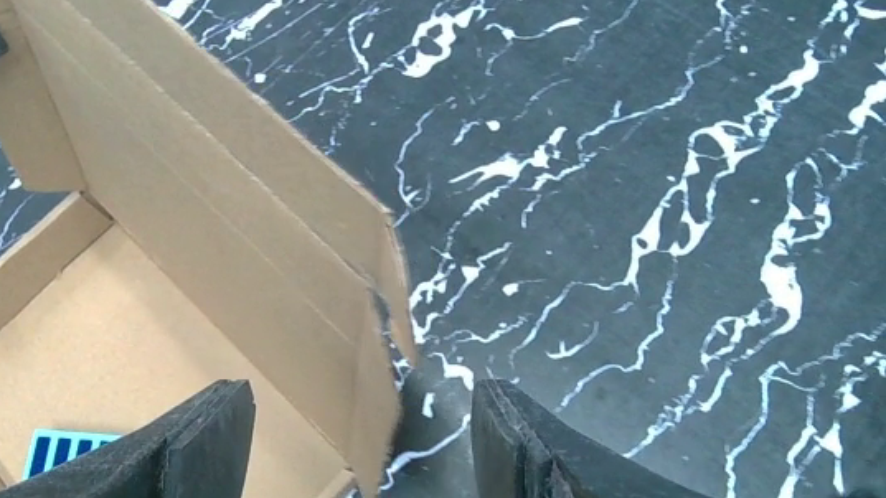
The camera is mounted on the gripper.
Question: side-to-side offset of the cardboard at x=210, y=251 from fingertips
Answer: Roughly 6.0 centimetres to the left for the cardboard.

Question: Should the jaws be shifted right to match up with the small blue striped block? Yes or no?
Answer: no

